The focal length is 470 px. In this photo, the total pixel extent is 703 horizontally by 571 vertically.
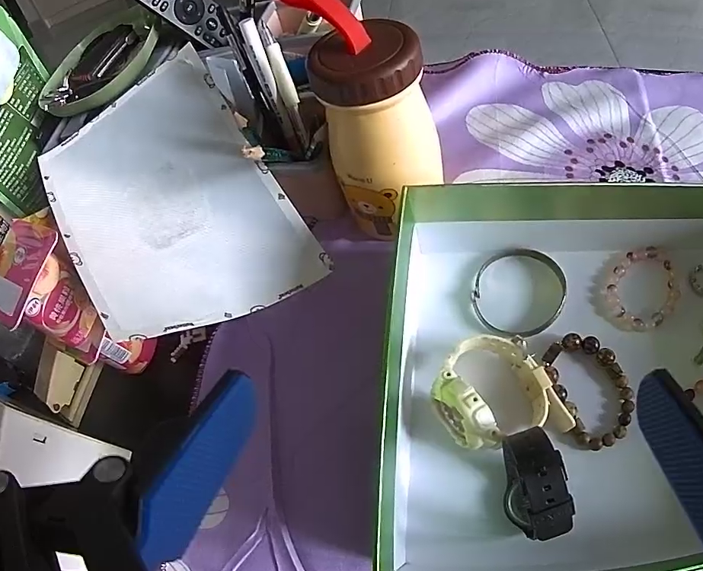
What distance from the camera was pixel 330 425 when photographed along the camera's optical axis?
0.273 m

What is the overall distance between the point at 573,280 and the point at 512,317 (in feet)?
0.159

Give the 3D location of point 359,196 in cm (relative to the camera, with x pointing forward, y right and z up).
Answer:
(28.9, 0.5, 5.5)

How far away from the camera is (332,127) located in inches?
9.92

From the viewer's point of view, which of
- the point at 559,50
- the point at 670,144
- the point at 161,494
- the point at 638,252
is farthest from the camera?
the point at 559,50

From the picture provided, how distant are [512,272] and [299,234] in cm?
13.8

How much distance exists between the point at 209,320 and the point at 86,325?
0.100m

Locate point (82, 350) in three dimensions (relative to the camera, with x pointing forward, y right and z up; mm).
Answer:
(269, -178, -46)

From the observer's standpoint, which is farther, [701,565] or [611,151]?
[611,151]

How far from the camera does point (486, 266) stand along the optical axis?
292 mm

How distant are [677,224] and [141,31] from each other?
439 mm

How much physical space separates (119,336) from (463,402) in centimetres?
16.9

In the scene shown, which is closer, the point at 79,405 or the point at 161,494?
the point at 161,494

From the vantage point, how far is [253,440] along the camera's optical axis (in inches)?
10.99

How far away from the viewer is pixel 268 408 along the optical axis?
0.287 m

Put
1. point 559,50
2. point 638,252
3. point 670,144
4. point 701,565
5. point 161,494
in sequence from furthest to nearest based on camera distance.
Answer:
point 559,50
point 670,144
point 638,252
point 701,565
point 161,494

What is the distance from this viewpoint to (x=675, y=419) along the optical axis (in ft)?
0.261

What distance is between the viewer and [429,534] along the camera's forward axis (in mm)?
231

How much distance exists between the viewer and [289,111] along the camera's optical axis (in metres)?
0.305

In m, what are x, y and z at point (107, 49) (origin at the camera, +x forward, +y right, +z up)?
(0.331, -0.224, 0.193)

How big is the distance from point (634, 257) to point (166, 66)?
1.169 ft

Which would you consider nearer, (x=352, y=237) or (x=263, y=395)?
(x=263, y=395)

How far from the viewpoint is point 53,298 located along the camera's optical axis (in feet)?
0.788
